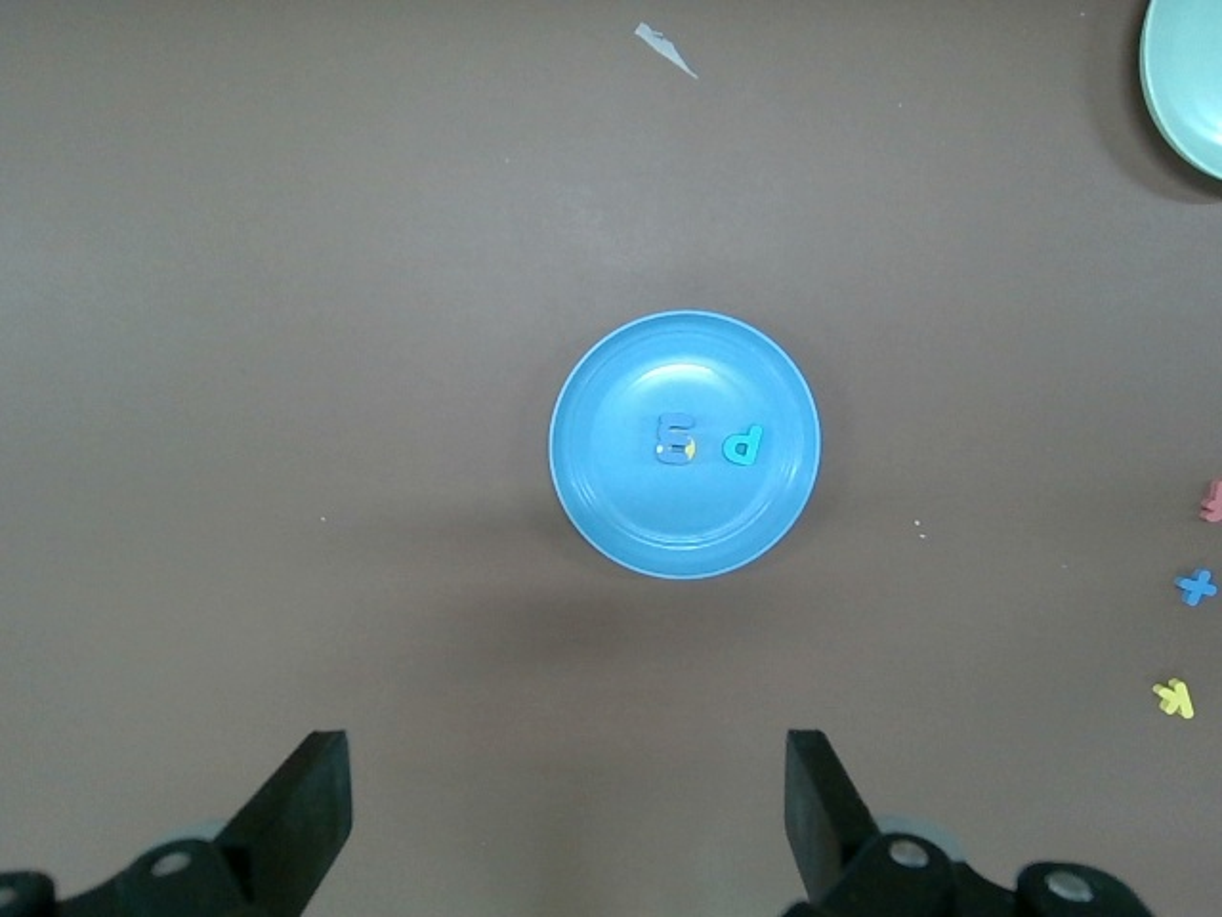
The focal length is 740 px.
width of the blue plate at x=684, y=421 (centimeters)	19.6
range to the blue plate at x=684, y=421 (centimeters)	55.1
